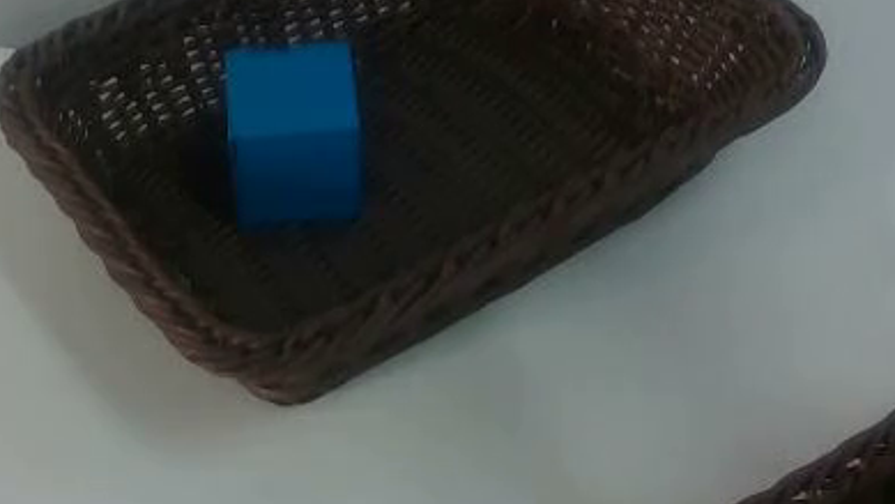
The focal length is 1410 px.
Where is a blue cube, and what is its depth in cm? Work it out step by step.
Location: (293, 100)
Opposite edges: (287, 48), (301, 220)
Span in pixels = √((301 - 287)² + (220 - 48)²) = 173 px
Actual span ≈ 6.7 cm
Depth = focal length · actual span / span in pixels = 1410 · 6.7 / 173 = 54.6 cm
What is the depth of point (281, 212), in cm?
56.3
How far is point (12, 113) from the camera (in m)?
0.53
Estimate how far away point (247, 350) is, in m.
0.47
